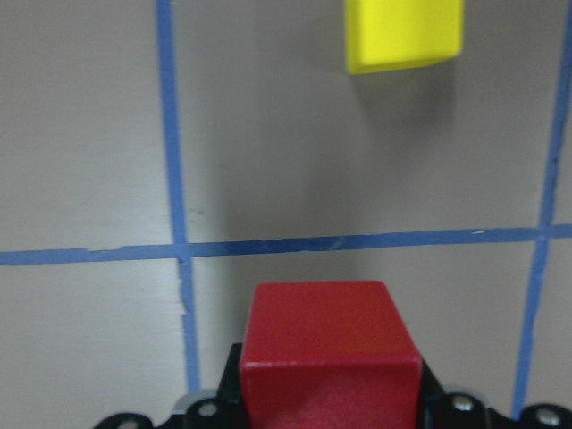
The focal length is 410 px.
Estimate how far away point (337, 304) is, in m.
0.134
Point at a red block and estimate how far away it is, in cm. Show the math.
Location: (331, 361)
Opposite edges: (242, 355), (419, 355)
Apparent size = 419 - 242 = 177 px
Actual size ≈ 4.7 cm
Depth = focal length * actual size / apparent size = 410 * 4.7 / 177 = 10.9 cm
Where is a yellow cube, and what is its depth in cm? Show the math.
Location: (391, 35)
Opposite edges: (346, 37), (461, 37)
Apparent size = 461 - 346 = 115 px
Actual size ≈ 5.9 cm
Depth = focal length * actual size / apparent size = 410 * 5.9 / 115 = 21.0 cm
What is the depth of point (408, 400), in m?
0.111
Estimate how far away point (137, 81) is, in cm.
23.6
